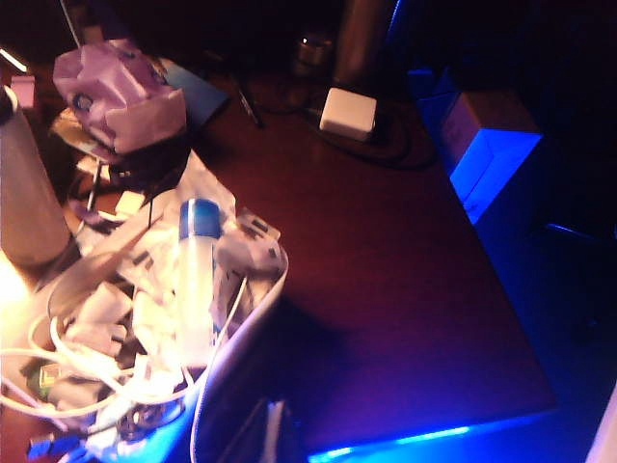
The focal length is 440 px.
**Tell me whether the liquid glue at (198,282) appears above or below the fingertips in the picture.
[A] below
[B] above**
B

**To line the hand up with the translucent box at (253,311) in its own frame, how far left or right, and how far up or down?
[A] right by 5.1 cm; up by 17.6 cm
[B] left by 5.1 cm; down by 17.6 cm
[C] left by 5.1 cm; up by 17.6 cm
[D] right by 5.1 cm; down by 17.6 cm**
B

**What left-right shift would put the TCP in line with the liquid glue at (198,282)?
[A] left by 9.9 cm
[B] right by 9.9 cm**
A

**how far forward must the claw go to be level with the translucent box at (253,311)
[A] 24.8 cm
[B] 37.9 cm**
A

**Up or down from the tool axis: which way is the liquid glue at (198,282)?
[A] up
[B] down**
B

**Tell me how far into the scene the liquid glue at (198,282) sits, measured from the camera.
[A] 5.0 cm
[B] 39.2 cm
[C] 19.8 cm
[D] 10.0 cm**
B

